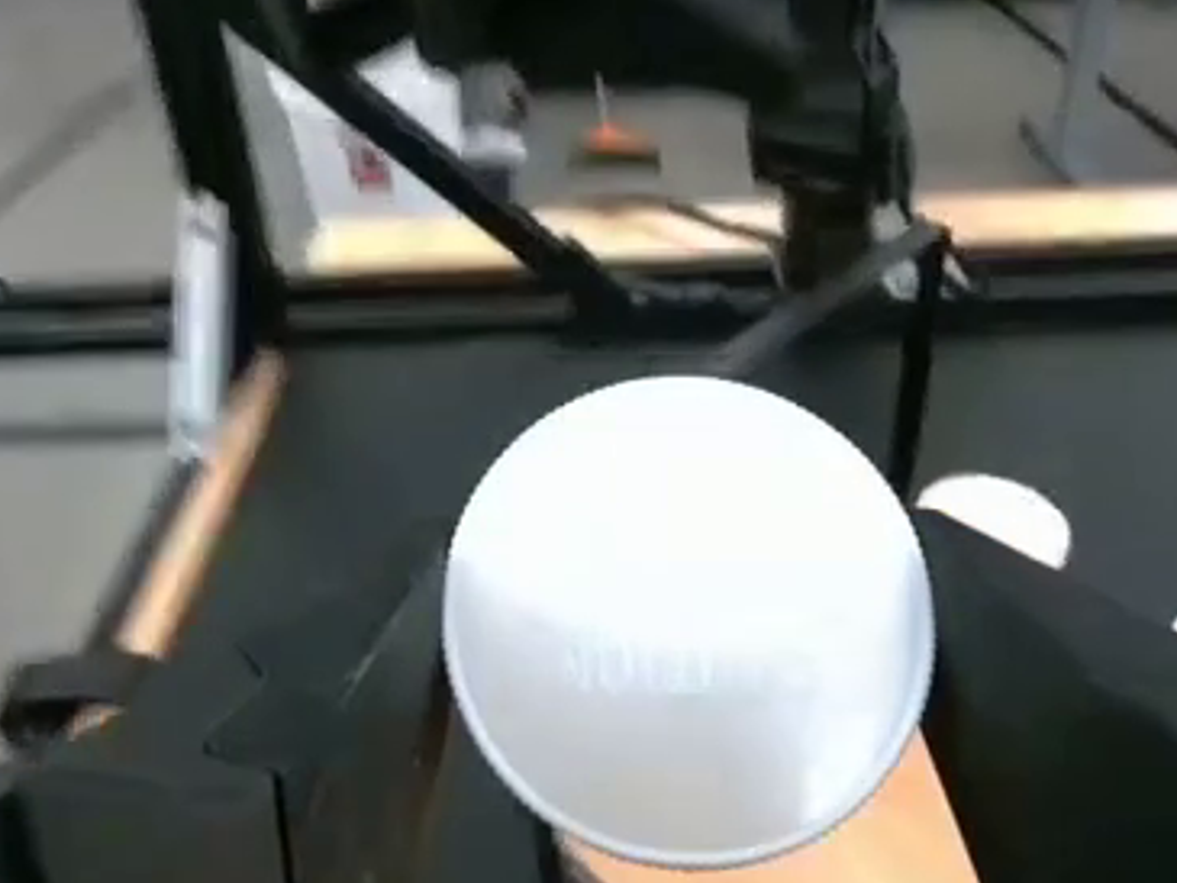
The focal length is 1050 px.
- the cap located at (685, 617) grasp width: 44 millimetres
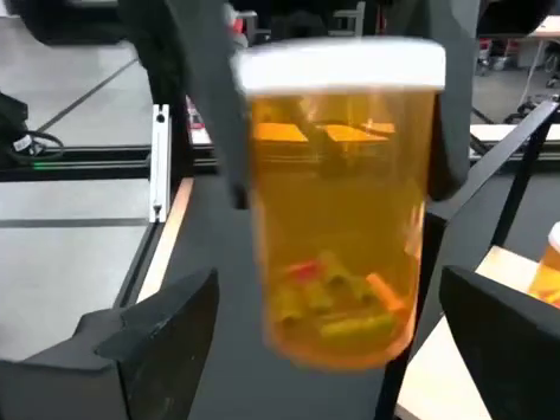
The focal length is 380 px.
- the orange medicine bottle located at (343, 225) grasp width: 40 millimetres
